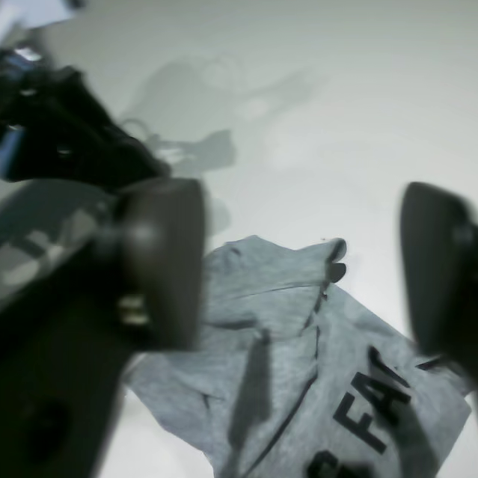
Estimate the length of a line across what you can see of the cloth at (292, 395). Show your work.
Actual span ≈ 16.5 cm
Edge pixels: (212, 466), (380, 319)
Span in pixels = √((380 - 212)² + (466 - 319)²) = 223 px
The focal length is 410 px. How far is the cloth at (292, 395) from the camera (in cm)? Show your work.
Depth = focal length × actual span / span in pixels = 410 × 16.5 / 223 = 30.3 cm
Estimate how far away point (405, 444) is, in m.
0.30
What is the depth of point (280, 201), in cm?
38.9
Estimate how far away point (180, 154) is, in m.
0.42
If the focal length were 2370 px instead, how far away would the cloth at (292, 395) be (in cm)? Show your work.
Depth = focal length × actual span / span in pixels = 2370 × 16.5 / 223 = 175.4 cm
